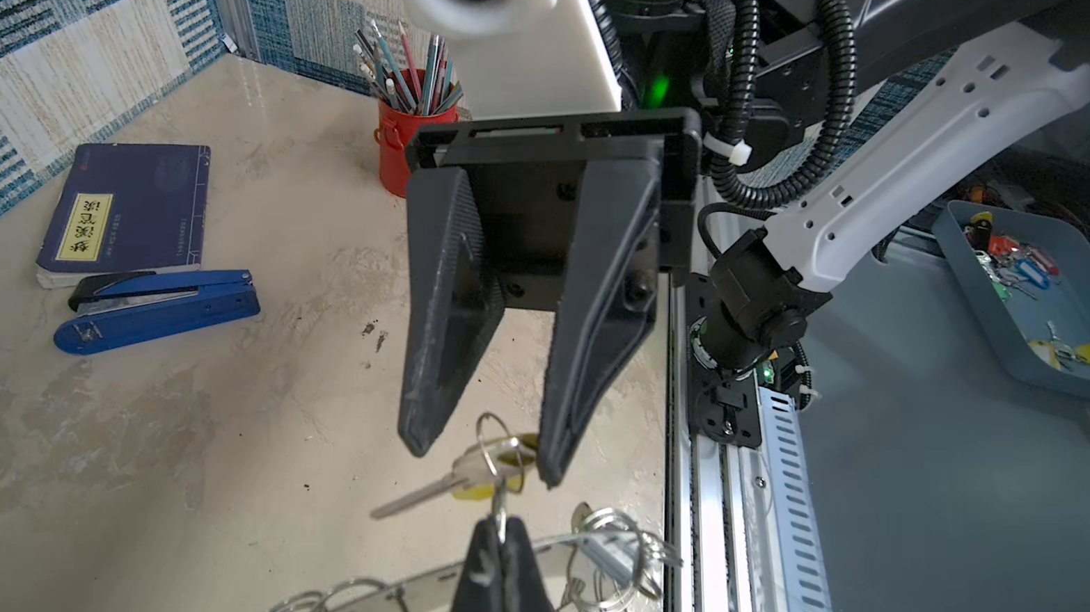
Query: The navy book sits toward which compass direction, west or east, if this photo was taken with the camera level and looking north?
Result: West
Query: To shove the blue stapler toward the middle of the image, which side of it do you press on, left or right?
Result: Left
